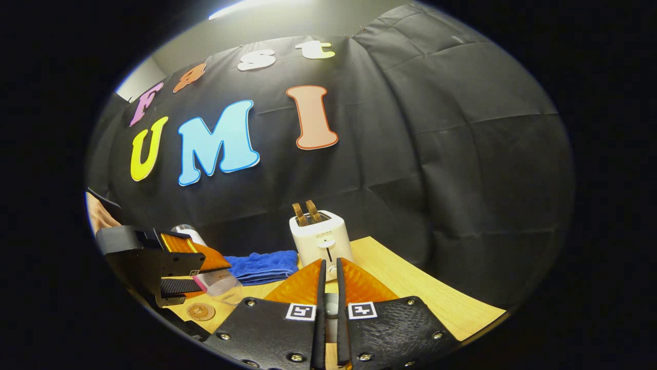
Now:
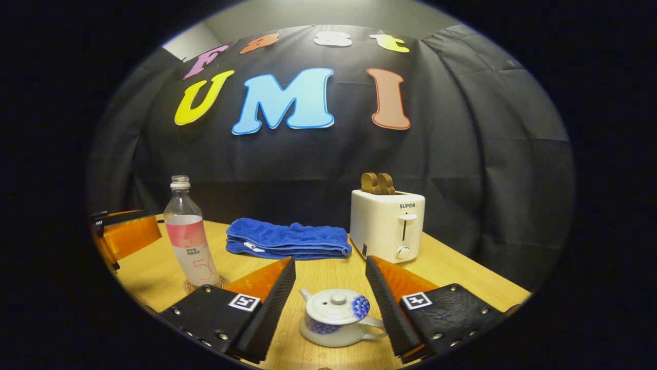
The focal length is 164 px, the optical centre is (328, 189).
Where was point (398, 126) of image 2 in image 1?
[324, 144]
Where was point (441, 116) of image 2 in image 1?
[370, 120]
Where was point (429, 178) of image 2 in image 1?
[366, 186]
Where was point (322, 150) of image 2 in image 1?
[255, 187]
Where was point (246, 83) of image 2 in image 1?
[180, 130]
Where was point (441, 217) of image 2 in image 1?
[386, 222]
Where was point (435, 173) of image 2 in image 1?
[370, 181]
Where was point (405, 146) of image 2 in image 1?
[337, 160]
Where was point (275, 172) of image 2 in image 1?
[224, 213]
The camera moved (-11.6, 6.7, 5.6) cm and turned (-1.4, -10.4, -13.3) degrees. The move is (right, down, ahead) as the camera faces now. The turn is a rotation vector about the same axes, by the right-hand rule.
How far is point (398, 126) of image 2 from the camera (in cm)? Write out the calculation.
Match in image 1: (324, 144)
Lens distortion: too large to triangulate
Depth by eye ≈ 51.4 cm
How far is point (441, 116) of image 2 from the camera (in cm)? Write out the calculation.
Match in image 1: (370, 120)
Lens distortion: too large to triangulate
Depth by eye ≈ 49.3 cm
